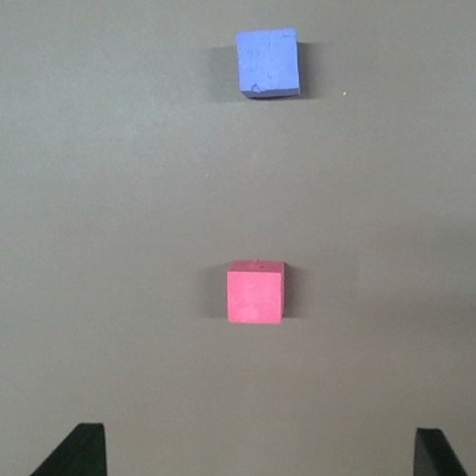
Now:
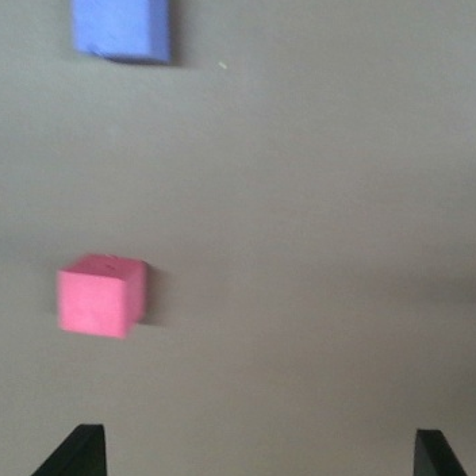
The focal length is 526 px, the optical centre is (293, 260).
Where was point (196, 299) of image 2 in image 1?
[330, 290]
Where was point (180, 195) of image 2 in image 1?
[313, 202]
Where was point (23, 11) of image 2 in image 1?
[181, 67]
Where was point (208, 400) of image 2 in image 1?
[343, 380]
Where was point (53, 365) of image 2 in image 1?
[206, 363]
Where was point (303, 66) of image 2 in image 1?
[409, 88]
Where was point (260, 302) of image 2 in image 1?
[384, 287]
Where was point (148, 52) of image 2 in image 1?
[297, 86]
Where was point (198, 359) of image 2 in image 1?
[333, 343]
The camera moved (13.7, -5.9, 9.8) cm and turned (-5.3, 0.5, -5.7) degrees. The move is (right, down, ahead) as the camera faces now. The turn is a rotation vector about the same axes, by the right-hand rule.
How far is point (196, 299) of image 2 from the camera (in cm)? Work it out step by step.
Match in image 1: (330, 290)
Lens distortion: small
Without the rotation = (330, 290) rotated by (5.3, -0.5, 5.7) degrees = (325, 245)
Shift in x = 325 - 196 = 129 px
Pixels from centre = 325 - 293 = 32 px
Depth = (focal length × move right - pixels from centre × move ahead) / shift = (526 × 13.7 - 32 × 9.8) / 129 = (7206.2 - 313.6) / 129 = 6892.6 / 129 = 53.4 cm
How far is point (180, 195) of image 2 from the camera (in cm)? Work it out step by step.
Match in image 1: (313, 202)
Lens distortion: small
Without the rotation = (313, 202) rotated by (5.3, -0.5, 5.7) degrees = (317, 154)
Shift in x = 317 - 180 = 137 px
Pixels from centre = 317 - 293 = 24 px
Depth = (focal length × move right - pixels from centre × move ahead) / shift = (526 × 13.7 - 24 × 9.8) / 137 = (7206.2 - 235.2) / 137 = 6971 / 137 = 50.9 cm
